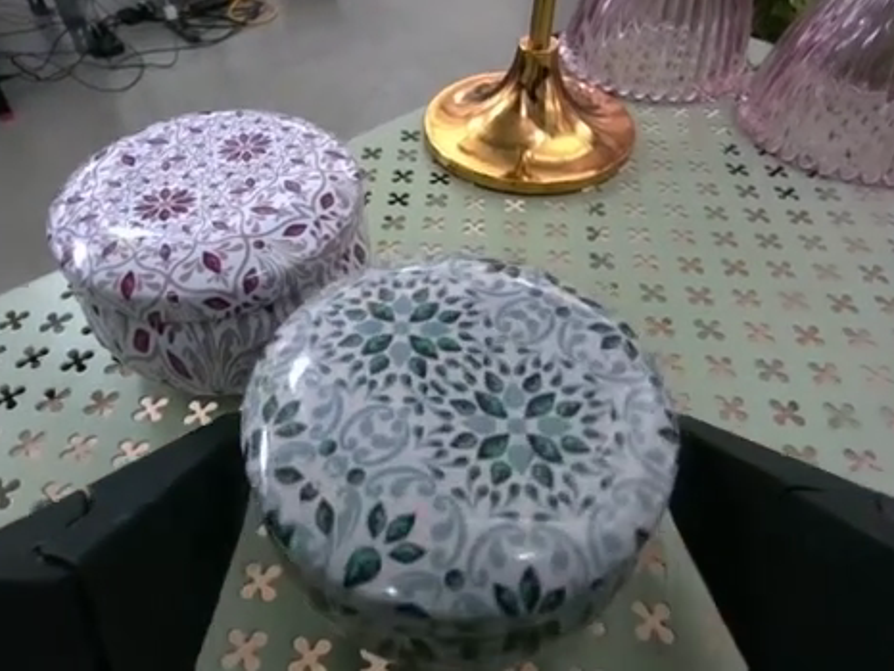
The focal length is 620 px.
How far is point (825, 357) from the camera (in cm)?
14.9
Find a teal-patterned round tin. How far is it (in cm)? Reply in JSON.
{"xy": [467, 441], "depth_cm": 7.9}
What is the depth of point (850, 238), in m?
0.18
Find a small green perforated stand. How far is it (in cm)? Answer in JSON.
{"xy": [858, 422], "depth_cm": 13.8}
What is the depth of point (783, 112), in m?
0.20
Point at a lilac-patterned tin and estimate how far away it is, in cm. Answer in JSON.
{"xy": [208, 223], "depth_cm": 11.3}
